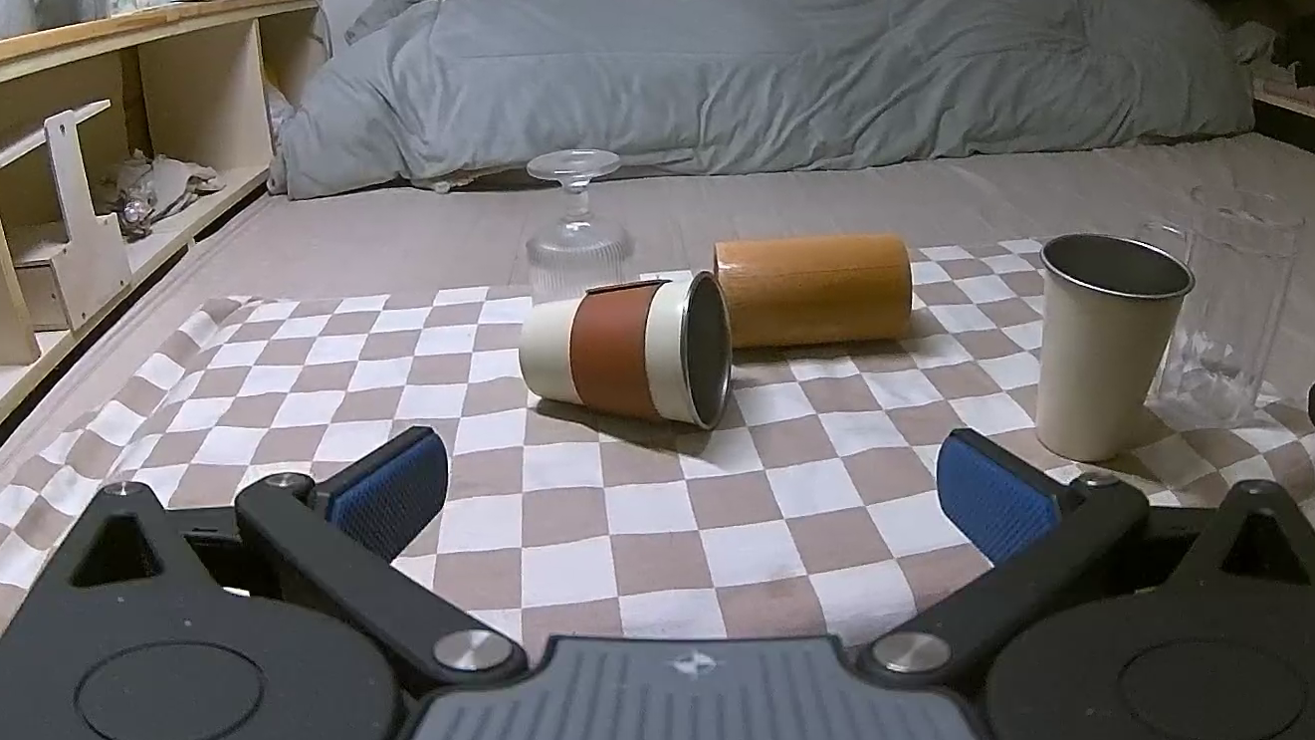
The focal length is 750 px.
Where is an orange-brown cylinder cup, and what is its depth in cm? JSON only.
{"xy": [814, 289], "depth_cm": 45.1}
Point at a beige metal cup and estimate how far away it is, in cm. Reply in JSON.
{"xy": [1105, 344], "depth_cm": 31.5}
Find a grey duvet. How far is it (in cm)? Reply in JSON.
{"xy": [774, 63], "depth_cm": 116.8}
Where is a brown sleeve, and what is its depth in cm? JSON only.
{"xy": [630, 362], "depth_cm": 37.6}
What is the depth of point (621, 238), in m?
0.480
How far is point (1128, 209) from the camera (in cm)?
93.3
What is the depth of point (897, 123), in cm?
118.8
